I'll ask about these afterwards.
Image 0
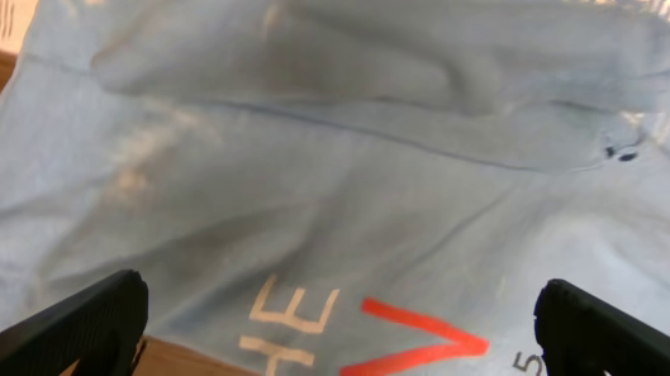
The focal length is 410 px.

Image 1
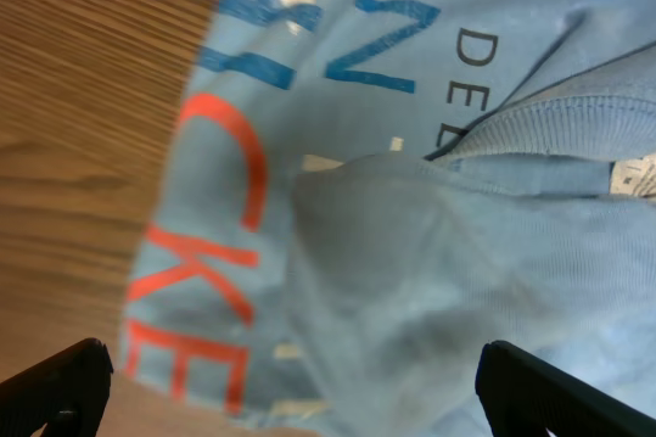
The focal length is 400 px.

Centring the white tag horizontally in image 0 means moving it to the right.
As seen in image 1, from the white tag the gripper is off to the left.
